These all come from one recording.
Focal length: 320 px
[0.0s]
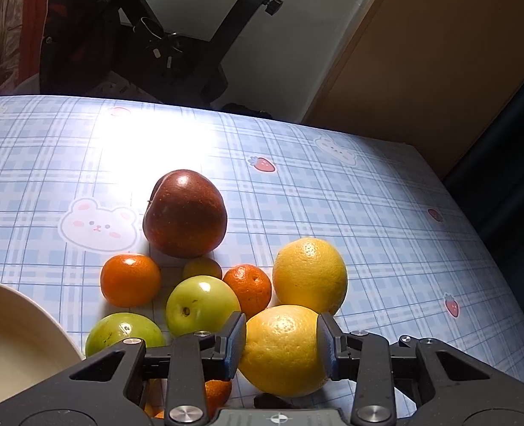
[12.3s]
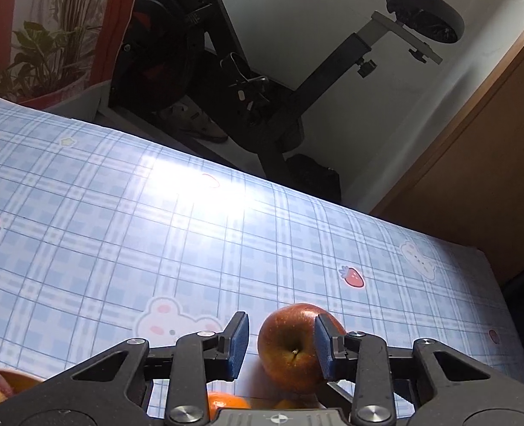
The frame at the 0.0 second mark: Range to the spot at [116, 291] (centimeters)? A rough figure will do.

17

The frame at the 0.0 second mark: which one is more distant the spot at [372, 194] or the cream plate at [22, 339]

spot at [372, 194]

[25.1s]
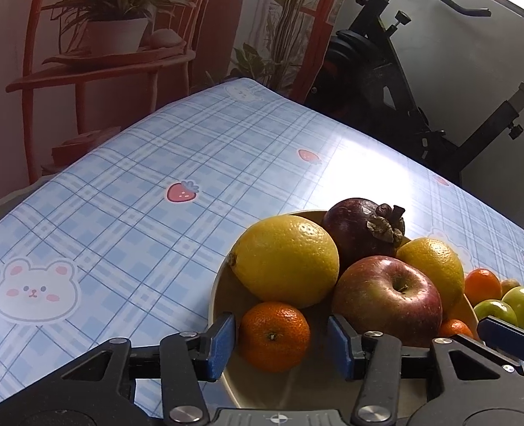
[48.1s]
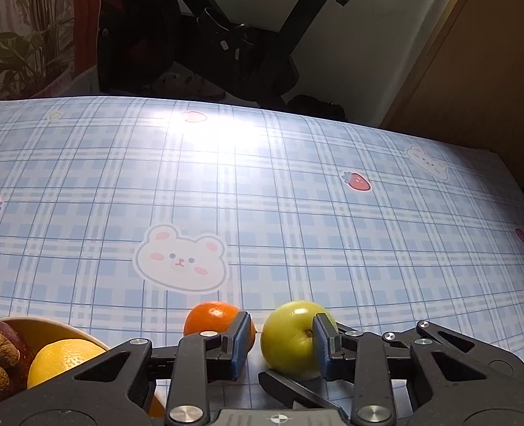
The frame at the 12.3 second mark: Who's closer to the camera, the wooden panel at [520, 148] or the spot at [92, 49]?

wooden panel at [520, 148]

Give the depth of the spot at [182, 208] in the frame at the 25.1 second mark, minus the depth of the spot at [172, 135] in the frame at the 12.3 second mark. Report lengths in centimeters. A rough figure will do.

-83

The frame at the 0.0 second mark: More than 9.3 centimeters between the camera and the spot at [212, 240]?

yes

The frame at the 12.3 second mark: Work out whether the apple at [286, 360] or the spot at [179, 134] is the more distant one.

spot at [179, 134]

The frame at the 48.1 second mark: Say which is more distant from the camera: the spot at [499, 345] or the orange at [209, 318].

spot at [499, 345]

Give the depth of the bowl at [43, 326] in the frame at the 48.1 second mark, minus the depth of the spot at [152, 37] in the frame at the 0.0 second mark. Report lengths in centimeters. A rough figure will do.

-50

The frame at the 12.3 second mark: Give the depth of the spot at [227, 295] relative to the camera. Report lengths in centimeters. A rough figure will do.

24

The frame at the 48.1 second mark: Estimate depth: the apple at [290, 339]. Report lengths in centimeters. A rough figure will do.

15

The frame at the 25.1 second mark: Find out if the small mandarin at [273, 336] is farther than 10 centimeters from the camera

yes

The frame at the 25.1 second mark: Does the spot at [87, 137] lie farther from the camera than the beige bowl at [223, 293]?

yes

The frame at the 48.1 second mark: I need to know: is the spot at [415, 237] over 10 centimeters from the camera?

yes

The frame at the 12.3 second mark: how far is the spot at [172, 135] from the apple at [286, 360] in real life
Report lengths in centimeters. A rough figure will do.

103

